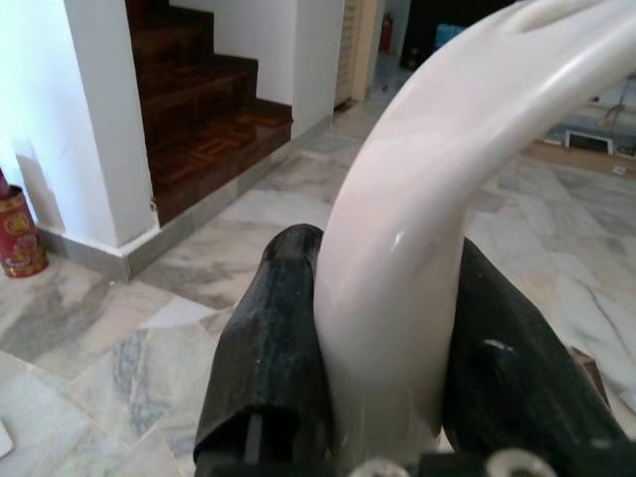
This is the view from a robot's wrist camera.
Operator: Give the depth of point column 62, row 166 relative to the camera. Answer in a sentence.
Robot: From the lens, point column 62, row 166 is about 94.8 cm away.
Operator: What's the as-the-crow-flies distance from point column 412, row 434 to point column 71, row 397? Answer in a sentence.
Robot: The real-world distance between point column 412, row 434 and point column 71, row 397 is approximately 92.2 cm.
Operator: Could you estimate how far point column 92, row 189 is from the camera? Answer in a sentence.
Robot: Point column 92, row 189 lies at roughly 94.4 cm from the camera.
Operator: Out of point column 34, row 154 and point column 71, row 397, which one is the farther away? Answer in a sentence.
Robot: Between point column 71, row 397 and point column 34, row 154, the one that lies farther from the camera is point column 34, row 154.
